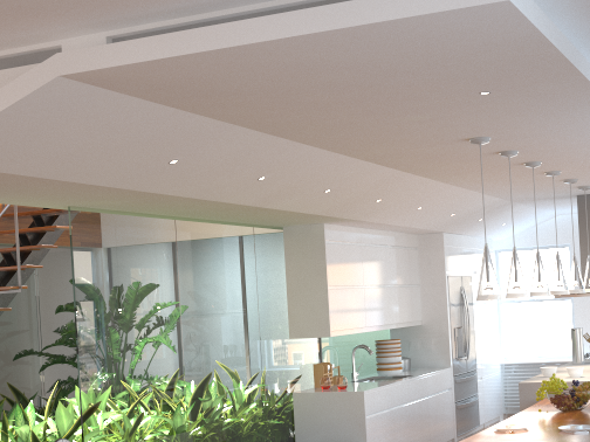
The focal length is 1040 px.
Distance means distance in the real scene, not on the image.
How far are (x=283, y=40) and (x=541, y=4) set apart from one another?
109 cm

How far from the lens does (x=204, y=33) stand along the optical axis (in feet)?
12.8

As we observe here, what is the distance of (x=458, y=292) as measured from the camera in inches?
447

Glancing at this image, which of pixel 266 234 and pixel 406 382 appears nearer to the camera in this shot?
pixel 266 234

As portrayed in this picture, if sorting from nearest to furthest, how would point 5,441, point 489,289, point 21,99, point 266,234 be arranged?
point 21,99
point 489,289
point 5,441
point 266,234

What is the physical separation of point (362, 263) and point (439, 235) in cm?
172

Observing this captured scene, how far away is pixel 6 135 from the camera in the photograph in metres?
4.54

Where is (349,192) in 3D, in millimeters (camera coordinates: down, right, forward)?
(-211, 407, 7771)

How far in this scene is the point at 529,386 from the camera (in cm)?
833

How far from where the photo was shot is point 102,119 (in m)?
4.76

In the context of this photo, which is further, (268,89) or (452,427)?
(452,427)

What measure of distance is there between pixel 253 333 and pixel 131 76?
4504mm

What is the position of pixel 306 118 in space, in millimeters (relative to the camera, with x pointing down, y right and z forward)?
(-520, 59, 5377)

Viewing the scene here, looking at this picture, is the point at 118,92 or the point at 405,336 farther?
the point at 405,336

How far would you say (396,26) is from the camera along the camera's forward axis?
12.0ft

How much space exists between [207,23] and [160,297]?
138 inches

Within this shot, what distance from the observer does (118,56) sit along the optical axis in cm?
406

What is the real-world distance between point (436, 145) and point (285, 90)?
82.4 inches

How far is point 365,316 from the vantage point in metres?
9.65

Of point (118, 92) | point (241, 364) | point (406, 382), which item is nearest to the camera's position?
point (118, 92)

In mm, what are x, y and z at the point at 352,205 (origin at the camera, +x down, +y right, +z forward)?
(-123, 459, 8220)

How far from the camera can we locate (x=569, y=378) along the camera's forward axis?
8.49 m

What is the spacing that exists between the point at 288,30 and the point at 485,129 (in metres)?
2.50
